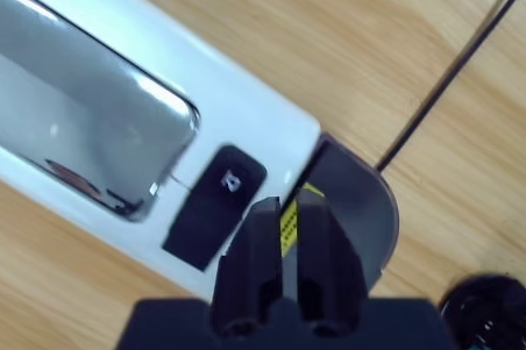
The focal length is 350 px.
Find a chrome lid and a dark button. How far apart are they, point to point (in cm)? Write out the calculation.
Chrome lid: pixel (54, 109), depth ~ 12.3 cm
Dark button: pixel (213, 202), depth ~ 12.7 cm
Offset across the image ~ 6.5 cm
Depth offset = 12.7 - 12.3 = 0.4 cm
Distance = sqrt(offset across the image**2 + depth offset**2) = sqrt(6.5**2 + 0.4**2) = 6.5 cm
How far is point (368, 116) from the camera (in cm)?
34.0
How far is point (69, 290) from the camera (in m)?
0.356
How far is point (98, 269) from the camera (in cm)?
35.4
